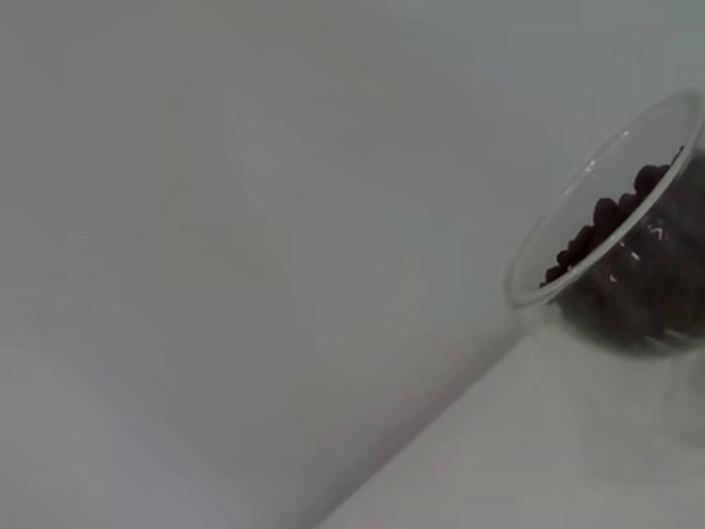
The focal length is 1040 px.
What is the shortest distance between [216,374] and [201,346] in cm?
1.8

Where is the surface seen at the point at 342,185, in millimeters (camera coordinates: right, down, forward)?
(-5, -39, 520)

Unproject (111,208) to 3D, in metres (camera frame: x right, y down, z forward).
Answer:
(-0.123, -0.029, 0.545)

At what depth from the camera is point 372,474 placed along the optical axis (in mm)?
592

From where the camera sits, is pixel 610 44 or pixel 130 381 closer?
pixel 610 44

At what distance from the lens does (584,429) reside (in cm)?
39.7

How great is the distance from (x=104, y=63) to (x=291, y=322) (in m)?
0.159

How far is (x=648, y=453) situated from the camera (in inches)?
13.53

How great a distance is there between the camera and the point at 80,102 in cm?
52.3

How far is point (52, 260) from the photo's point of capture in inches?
22.22

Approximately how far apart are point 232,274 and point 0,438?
185mm

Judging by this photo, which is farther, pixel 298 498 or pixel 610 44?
pixel 298 498

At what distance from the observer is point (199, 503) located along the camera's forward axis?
0.621m

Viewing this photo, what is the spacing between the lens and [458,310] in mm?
538

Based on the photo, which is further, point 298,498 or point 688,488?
point 298,498

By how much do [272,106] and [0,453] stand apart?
0.910 feet

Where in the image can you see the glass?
(683, 277)

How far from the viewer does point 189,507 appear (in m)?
0.622
